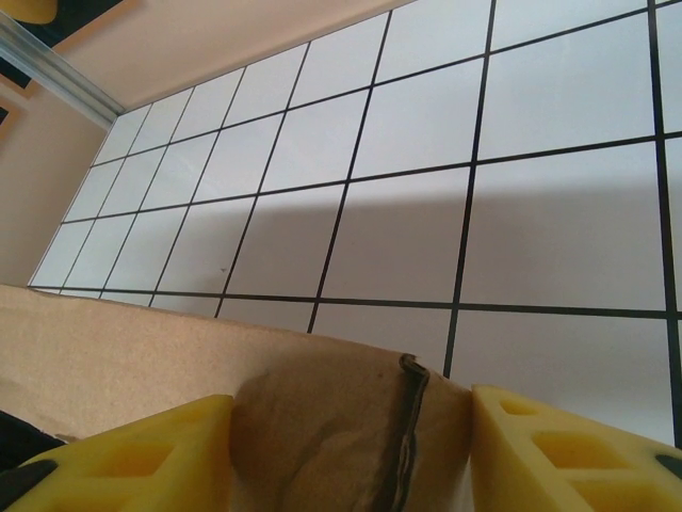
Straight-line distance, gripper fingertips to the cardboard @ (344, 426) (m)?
0.016 m.

